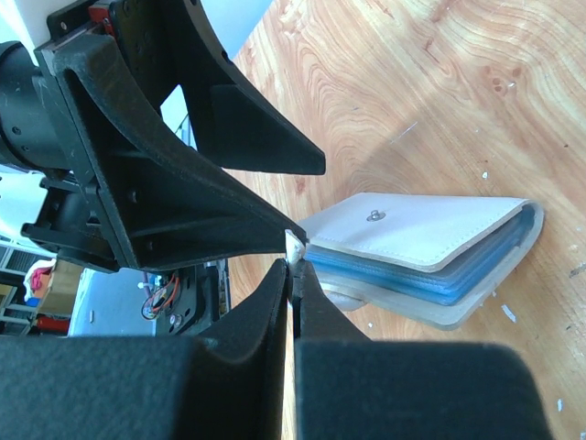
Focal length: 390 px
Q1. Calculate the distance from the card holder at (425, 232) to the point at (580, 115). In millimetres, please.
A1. It comes to 93 mm.

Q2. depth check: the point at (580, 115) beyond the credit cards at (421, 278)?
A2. Yes

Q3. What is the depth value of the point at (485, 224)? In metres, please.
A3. The point at (485, 224) sits about 0.146 m away.

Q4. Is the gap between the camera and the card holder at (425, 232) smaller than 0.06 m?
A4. No

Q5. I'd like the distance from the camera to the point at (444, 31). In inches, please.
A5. It's roughly 10.0 in from the lens.

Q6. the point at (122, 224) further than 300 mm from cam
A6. No

